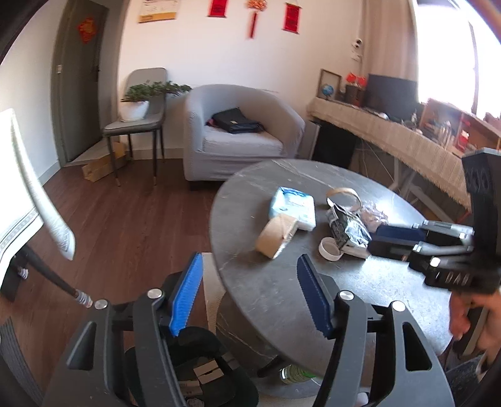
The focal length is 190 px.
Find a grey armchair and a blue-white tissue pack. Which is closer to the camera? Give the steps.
Grey armchair: pixel (214, 154), depth ~ 102.9 cm
Blue-white tissue pack: pixel (289, 201), depth ~ 26.0 cm
Compare the depths: 26.0 < 102.9
Closer to the camera: blue-white tissue pack
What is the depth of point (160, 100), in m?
1.166
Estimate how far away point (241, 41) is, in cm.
111.8
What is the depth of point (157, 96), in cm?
113.7
